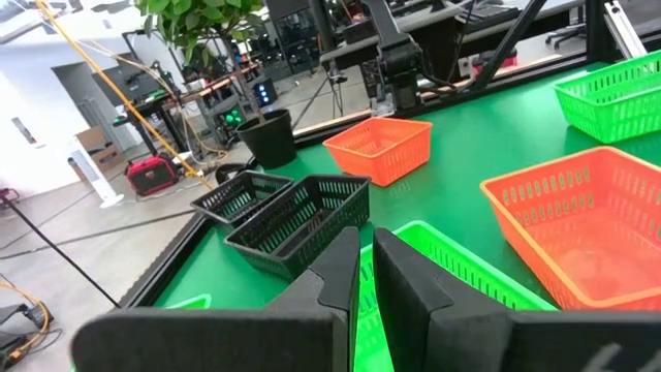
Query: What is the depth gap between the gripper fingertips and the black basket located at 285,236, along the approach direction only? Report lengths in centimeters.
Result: about 30.7 cm
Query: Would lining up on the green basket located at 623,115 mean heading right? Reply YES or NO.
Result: YES
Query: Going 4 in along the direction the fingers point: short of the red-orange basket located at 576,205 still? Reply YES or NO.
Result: YES
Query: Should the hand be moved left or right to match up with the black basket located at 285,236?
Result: left
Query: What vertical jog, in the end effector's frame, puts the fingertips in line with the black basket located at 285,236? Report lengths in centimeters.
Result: 15.7 cm down
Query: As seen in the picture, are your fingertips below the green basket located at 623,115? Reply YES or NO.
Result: YES
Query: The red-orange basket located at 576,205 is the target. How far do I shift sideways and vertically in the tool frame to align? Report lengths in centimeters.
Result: 22.0 cm right, 6.5 cm down
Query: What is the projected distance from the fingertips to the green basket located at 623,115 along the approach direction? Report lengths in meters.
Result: about 0.285 m
